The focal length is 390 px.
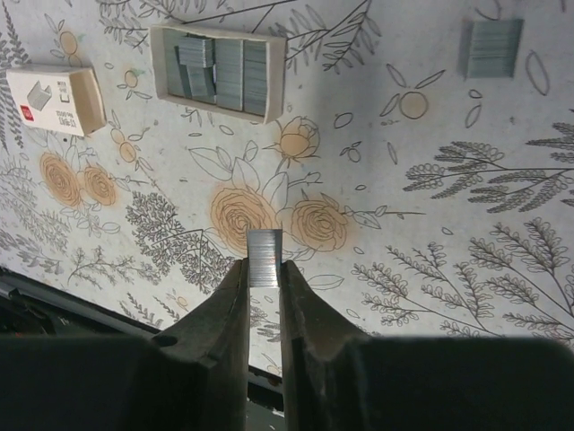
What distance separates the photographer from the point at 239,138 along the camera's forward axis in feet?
0.566

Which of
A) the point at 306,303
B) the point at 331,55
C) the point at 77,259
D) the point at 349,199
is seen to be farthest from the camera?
the point at 77,259

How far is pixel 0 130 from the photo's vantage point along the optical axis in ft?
0.857

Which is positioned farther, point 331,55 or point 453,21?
point 331,55

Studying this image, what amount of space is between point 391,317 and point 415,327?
11 mm

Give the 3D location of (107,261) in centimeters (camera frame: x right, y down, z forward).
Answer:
(-13.1, 3.4, 27.5)

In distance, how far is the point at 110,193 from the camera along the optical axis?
9.25 inches

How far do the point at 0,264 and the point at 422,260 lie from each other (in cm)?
41.1

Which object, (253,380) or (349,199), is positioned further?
(253,380)

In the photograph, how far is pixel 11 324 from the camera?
41.2 cm

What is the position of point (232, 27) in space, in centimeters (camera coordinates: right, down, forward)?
(-2.1, -7.3, 15.0)

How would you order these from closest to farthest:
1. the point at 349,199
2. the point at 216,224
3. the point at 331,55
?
the point at 331,55 < the point at 349,199 < the point at 216,224

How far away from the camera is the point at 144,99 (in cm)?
18.7

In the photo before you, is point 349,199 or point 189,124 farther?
point 189,124

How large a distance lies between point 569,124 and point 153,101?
16.4 cm

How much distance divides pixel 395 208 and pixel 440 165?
24 millimetres

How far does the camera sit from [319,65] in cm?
14.1

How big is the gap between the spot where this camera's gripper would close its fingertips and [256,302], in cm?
7.5

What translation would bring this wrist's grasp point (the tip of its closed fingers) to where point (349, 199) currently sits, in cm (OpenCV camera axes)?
(3.4, -2.6, 1.2)

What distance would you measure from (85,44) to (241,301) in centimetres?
16.5

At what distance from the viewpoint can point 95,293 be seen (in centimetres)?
30.7

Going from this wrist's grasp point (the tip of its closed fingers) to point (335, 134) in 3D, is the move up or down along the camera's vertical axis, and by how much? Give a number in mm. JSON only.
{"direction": "up", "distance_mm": 51}

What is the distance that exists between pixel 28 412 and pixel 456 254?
0.149 m

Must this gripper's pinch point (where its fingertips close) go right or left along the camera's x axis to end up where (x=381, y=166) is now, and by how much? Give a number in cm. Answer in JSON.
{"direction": "right", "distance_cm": 4.4}

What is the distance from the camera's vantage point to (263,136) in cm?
16.6

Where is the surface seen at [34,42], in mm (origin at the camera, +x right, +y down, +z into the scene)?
(-138, -94, 204)

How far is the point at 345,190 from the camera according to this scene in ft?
0.526
